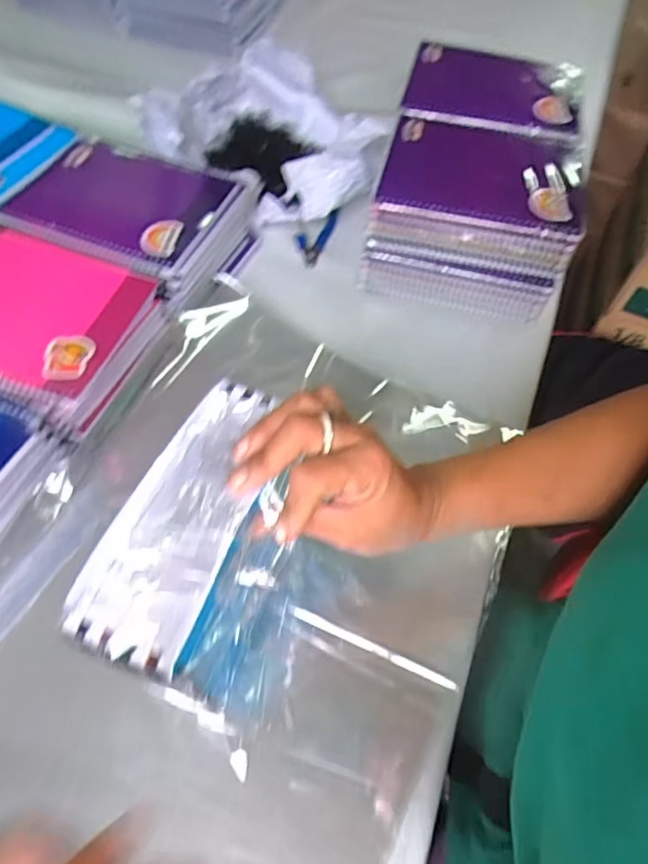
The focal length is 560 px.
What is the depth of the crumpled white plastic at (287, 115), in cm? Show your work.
Endpoints: (150, 91), (327, 216)
True span ≈ 26.9 cm
Span in the image = sqrt((327 - 150)^2 + (216 - 91)^2) = 217 px
Depth = focal length * true span / span in the image = 560 * 26.9 / 217 = 69.4 cm
